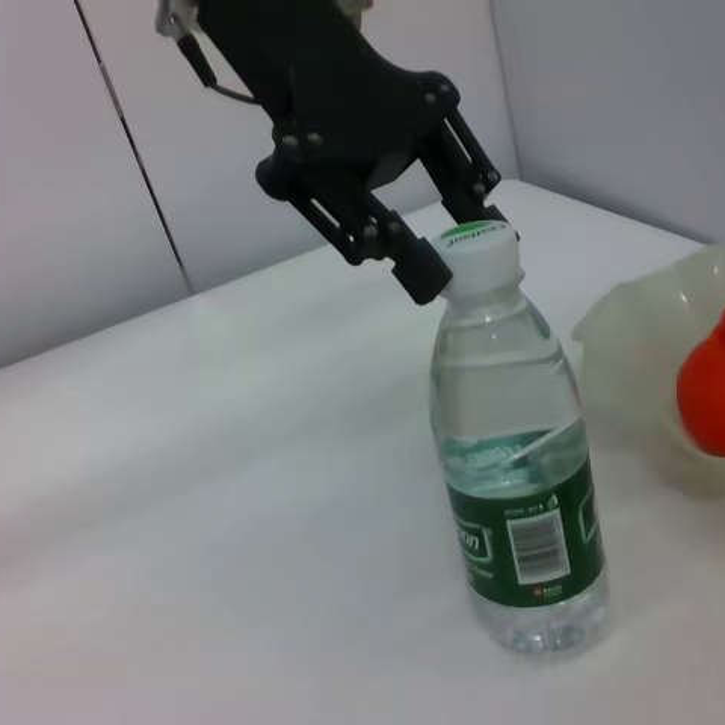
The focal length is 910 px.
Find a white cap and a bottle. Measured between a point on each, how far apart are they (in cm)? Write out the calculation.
White cap: at (478, 249), depth ≈ 33.3 cm
Bottle: at (505, 401), depth ≈ 34.5 cm
Gap in the image plane ≈ 5.7 cm
Depth gap = 34.5 - 33.3 = 1.2 cm
Distance = sqrt(gap in the image plane^2 + depth gap^2) = sqrt(5.7^2 + 1.2^2) = 5.8 cm
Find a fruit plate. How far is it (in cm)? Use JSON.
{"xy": [639, 331], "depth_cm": 53.0}
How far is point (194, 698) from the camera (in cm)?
41.5
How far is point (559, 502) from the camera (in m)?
0.356
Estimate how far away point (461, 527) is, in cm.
37.7
